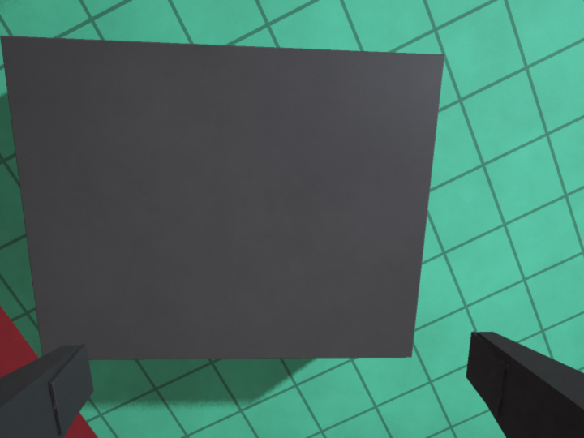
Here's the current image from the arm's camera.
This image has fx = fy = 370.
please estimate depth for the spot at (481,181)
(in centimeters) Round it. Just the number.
29
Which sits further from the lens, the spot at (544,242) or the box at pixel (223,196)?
spot at (544,242)
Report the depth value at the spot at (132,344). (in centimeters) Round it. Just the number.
23
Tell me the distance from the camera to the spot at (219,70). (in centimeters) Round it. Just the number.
20
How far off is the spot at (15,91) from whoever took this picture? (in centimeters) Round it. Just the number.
20
